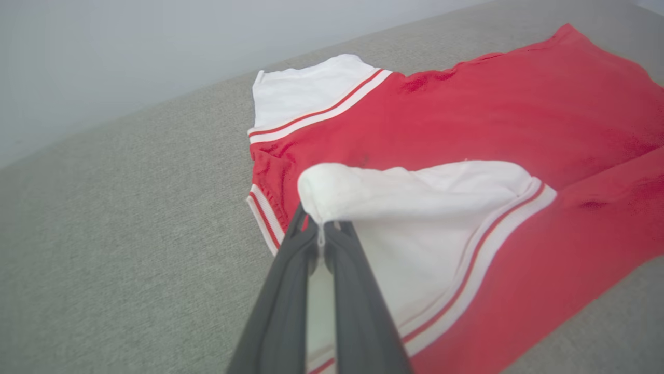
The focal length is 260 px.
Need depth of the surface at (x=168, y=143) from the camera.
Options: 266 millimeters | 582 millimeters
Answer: 266 millimeters
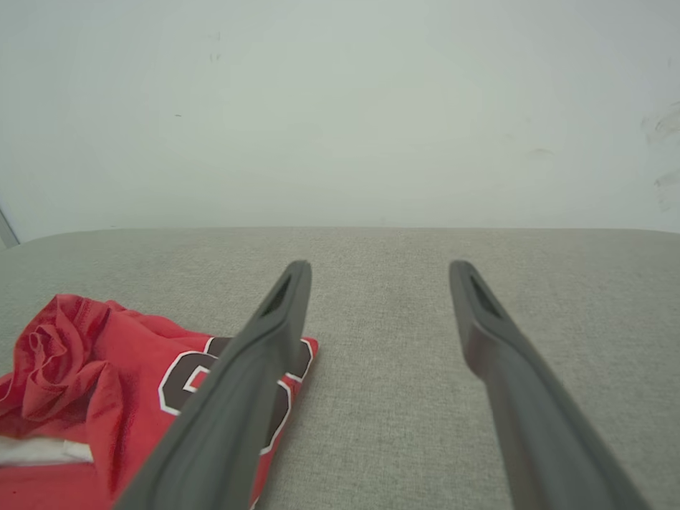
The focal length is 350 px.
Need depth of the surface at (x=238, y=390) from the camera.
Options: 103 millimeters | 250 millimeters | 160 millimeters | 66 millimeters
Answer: 66 millimeters
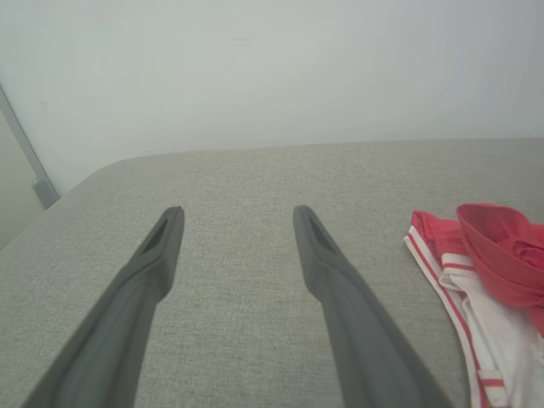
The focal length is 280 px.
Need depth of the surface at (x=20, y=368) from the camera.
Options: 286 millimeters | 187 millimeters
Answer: 187 millimeters
